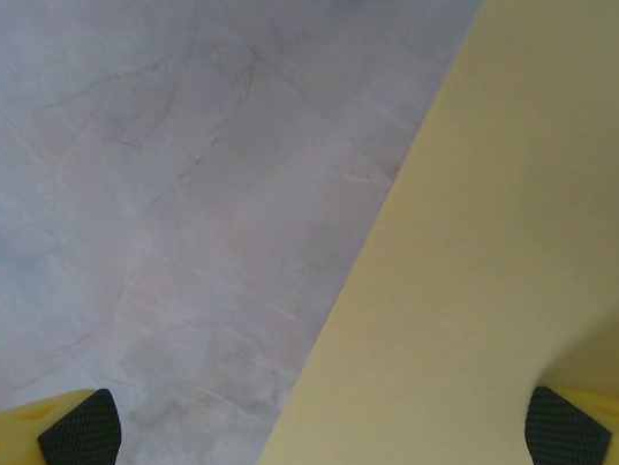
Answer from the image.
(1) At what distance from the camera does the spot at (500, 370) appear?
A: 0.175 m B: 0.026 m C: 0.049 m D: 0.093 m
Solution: D
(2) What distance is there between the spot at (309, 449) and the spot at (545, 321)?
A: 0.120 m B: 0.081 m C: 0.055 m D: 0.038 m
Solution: B
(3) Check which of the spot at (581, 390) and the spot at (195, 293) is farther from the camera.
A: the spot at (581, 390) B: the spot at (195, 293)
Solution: B
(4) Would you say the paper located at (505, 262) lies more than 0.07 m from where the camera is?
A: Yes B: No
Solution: A
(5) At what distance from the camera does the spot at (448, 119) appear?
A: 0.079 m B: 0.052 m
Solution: A
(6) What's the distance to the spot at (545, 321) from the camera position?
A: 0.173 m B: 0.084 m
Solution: B
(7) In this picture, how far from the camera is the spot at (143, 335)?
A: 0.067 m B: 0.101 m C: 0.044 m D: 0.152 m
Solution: D
